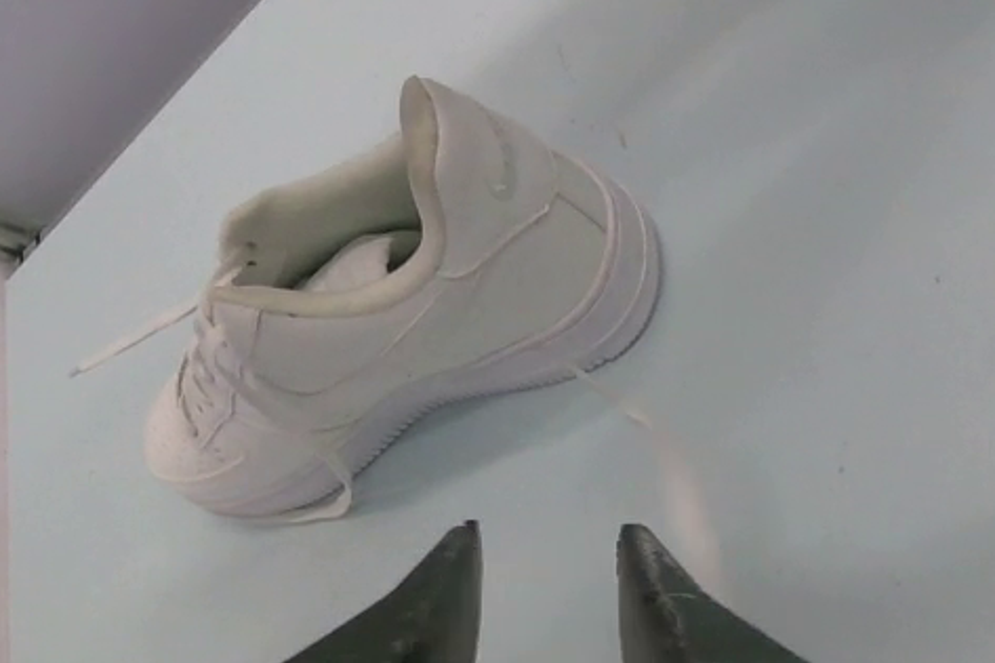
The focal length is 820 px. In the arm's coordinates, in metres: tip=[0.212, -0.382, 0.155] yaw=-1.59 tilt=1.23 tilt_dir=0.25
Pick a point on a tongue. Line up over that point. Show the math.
Tongue: pixel (367, 259)
Going straight down, the gripper lands at: (811, 600)
Offset right in the picture ≈ -0.124 m
Offset up in the picture ≈ 0.123 m
Picture right, in the arm's axes = (cos(yaw), sin(yaw)) = (cos(-1.59), sin(-1.59)) = (-0.019, -1.000)
Picture up, in the arm's axes = (-sin(yaw), cos(yaw)) = (1.000, -0.019)
Move = offset right × picture right + offset up × picture up = -0.124 × (-0.019, -1.000) + 0.123 × (1.000, -0.019) = (0.125, 0.122) m
Target = tip + move = (0.212, -0.382) + (0.125, 0.122) = (0.337, -0.260) m
Distance to move = √(0.125² + 0.122²) = 0.175 m
Already lined up (within 0.02 m)? 0.175 ≥ 0.02, so no
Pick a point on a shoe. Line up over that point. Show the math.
Shoe: pixel (459, 264)
Going straight down, the gripper lands at: (811, 600)
Offset right in the picture ≈ -0.065 m
Offset up in the picture ≈ 0.096 m
Picture right, in the arm's axes = (cos(yaw), sin(yaw)) = (cos(-1.59), sin(-1.59)) = (-0.019, -1.000)
Picture up, in the arm's axes = (-sin(yaw), cos(yaw)) = (1.000, -0.019)
Move = offset right × picture right + offset up × picture up = -0.065 × (-0.019, -1.000) + 0.096 × (1.000, -0.019) = (0.097, 0.063) m
Target = tip + move = (0.212, -0.382) + (0.097, 0.063) = (0.309, -0.319) m
Distance to move = √(0.097² + 0.063²) = 0.116 m
Already lined up (within 0.02 m)? 0.116 ≥ 0.02, so no
